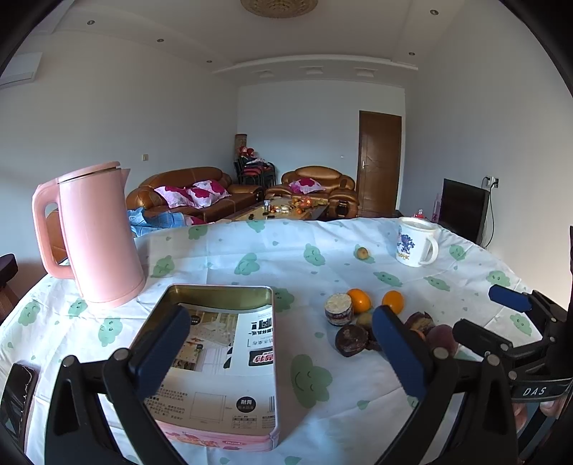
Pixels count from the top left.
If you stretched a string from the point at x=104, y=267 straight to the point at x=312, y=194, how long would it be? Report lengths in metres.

3.371 m

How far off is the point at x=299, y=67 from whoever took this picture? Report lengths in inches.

119.8 in

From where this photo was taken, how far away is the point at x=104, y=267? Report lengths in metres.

0.261 m

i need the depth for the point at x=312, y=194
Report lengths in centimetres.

342.5 cm

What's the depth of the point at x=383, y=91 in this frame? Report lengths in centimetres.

325.0 cm

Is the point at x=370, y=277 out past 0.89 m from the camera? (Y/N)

N

